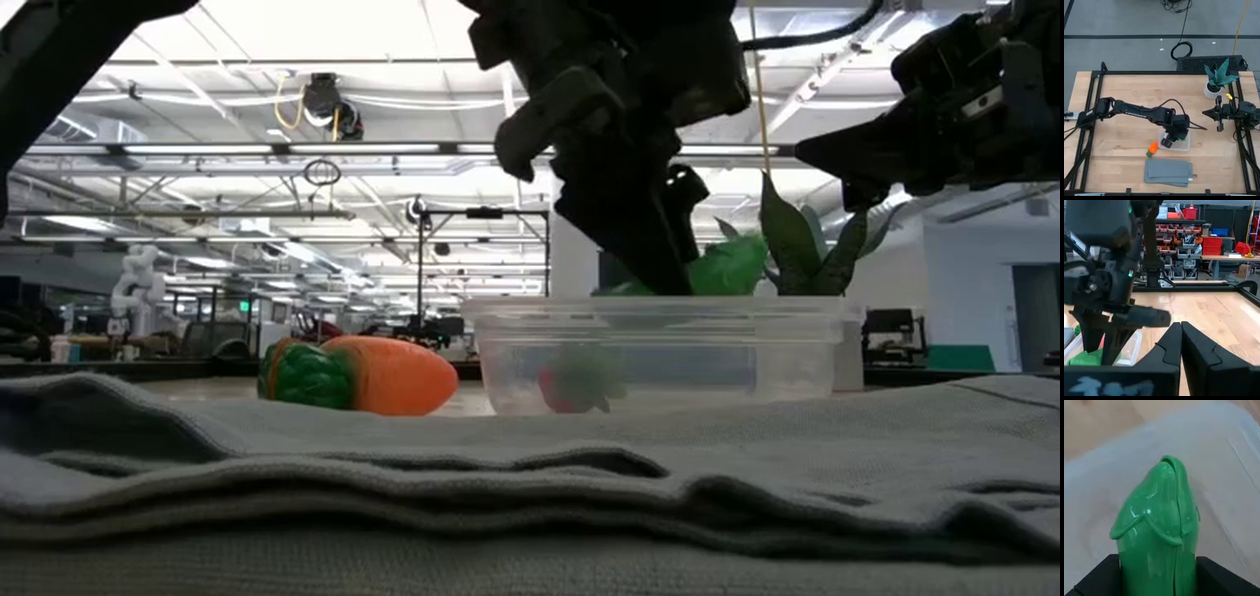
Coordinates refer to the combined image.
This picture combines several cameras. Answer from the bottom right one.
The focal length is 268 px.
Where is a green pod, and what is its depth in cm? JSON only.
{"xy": [1157, 514], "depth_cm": 8.8}
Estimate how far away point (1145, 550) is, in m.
0.089
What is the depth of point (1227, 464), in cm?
16.3
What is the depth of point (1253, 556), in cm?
15.8
